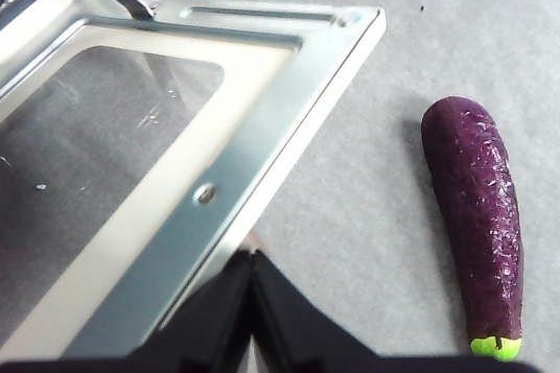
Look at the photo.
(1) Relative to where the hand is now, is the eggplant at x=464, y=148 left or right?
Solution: right
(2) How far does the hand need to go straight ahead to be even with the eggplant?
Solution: 161 mm
